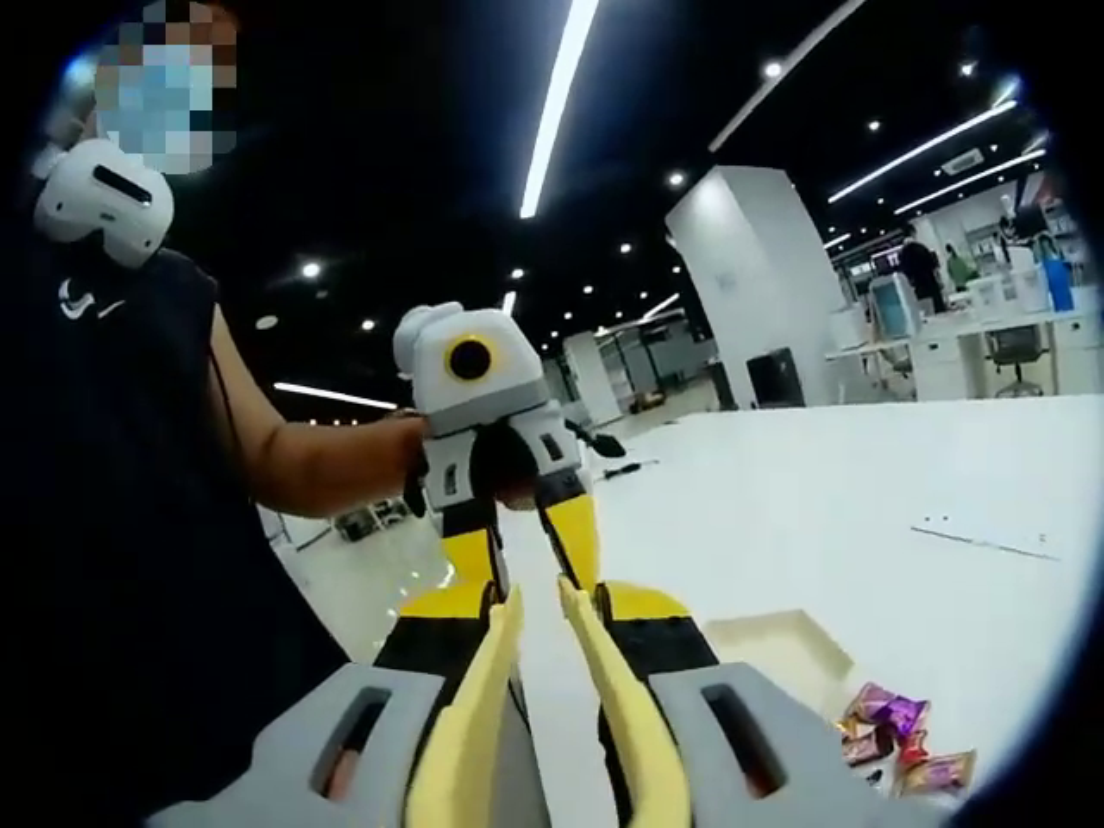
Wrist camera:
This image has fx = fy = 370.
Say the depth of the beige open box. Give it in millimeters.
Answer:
276 mm
